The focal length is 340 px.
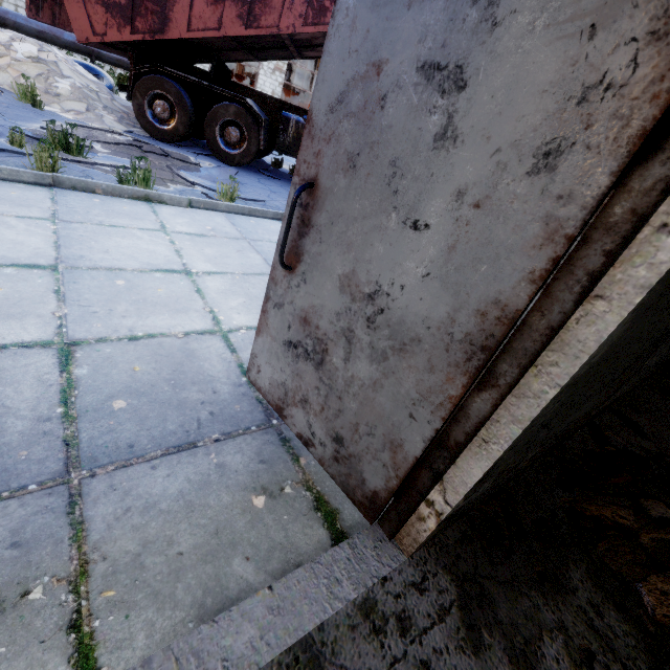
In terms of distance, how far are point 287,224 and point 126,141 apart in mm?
7124

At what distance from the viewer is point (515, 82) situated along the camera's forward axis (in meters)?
0.92

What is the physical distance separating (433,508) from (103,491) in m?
1.45

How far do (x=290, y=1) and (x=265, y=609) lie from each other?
896 cm

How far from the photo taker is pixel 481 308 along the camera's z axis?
3.60 feet

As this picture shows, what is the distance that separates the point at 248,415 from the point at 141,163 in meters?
5.96

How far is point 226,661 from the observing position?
1104 mm

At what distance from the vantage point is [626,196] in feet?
2.75

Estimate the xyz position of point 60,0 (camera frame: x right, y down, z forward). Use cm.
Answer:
(-575, -700, 701)

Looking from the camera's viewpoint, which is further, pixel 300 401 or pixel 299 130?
pixel 299 130

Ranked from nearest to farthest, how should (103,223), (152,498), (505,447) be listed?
(505,447), (152,498), (103,223)

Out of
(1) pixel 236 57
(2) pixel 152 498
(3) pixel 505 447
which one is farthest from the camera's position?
(1) pixel 236 57

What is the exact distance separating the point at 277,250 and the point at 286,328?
41 cm

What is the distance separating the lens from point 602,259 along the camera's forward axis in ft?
2.91

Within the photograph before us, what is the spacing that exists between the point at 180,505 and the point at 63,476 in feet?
1.71

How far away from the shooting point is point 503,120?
961mm

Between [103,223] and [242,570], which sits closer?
[242,570]

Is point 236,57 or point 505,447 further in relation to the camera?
point 236,57

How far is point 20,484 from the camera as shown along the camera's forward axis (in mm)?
1412

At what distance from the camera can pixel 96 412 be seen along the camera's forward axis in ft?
5.86

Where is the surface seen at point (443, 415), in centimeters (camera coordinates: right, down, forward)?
(41, 30, 126)

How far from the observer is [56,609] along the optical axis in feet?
3.76

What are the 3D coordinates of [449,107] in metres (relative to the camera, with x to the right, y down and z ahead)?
(0.36, -0.72, 1.05)
